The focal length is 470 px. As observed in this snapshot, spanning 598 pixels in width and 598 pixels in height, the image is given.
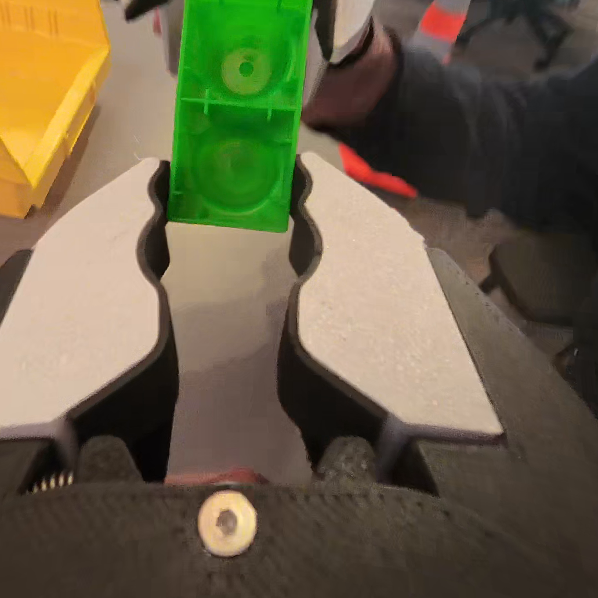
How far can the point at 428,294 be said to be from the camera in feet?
0.287

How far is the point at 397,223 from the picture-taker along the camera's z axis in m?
0.102

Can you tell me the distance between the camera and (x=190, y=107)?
110mm

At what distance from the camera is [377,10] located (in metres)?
2.258

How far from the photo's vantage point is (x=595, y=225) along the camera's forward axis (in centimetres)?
41.9

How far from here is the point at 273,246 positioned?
40.0 cm

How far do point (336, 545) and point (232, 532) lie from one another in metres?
0.011

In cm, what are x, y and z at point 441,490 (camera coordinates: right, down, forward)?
(1.6, 2.1, 6.4)

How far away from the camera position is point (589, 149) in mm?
385

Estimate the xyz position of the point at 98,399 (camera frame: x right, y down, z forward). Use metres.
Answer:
(-0.028, 0.013, 0.066)

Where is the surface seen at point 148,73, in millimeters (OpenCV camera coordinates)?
(-172, -256, 471)

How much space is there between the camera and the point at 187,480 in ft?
0.980

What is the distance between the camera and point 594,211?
414 millimetres
